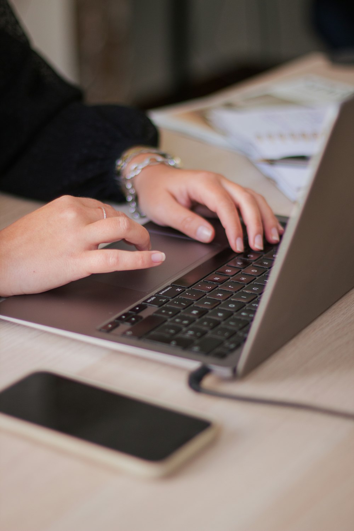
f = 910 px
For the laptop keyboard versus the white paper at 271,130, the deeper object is the white paper.
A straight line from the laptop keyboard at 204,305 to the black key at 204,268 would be 9 cm long.
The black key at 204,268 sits 103 cm from the camera.
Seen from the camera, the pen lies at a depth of 131 cm.
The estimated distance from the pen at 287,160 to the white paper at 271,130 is 13 cm.
